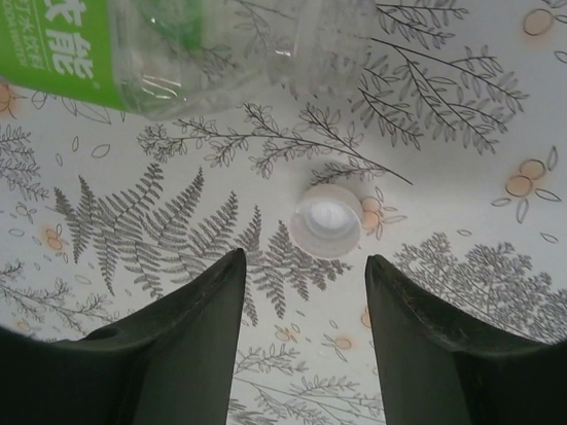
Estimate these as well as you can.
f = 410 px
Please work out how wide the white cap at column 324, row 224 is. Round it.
3 cm
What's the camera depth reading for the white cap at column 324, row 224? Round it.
18 cm
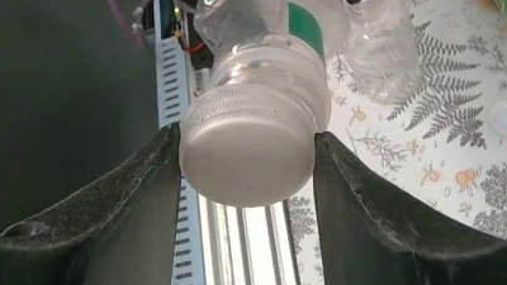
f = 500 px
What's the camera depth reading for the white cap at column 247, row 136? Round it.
13 cm
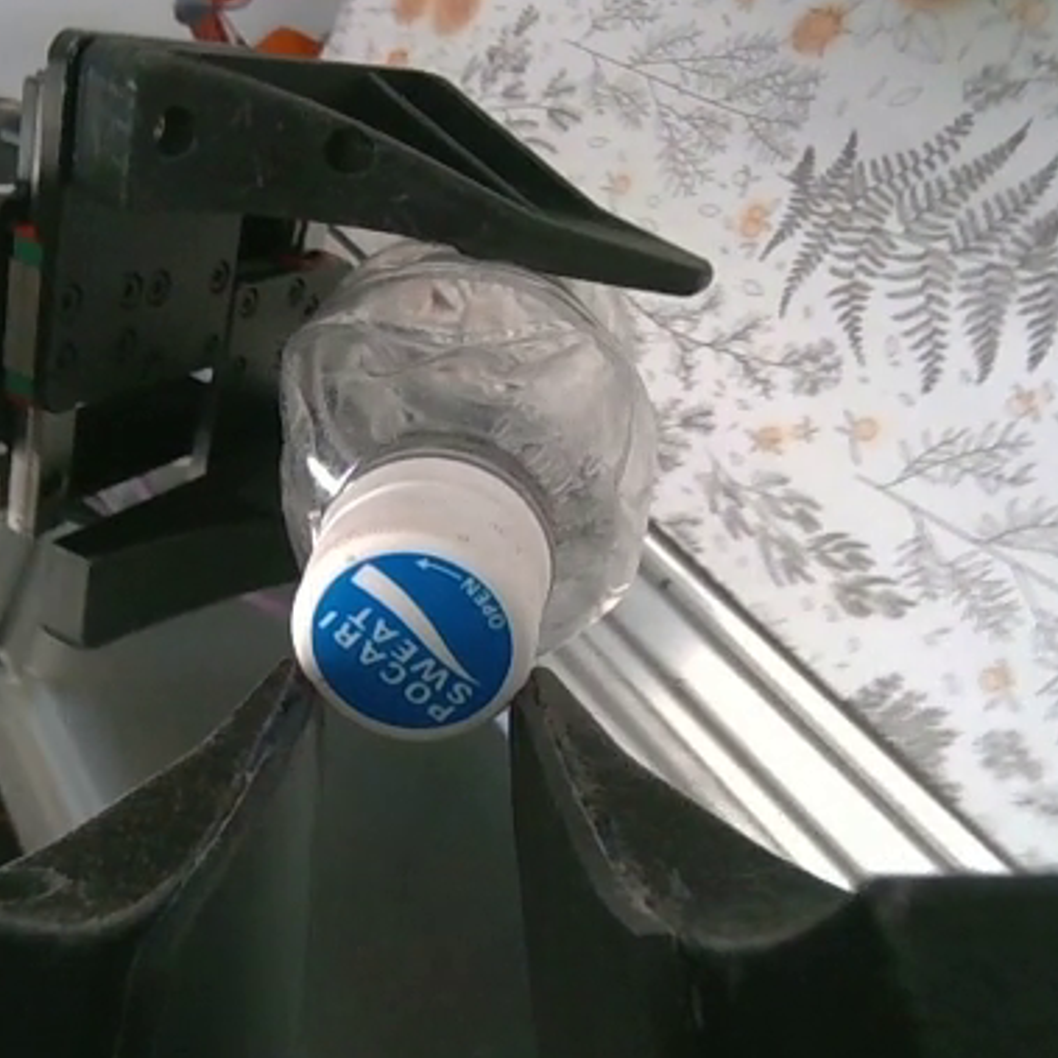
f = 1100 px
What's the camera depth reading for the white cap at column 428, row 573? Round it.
12 cm
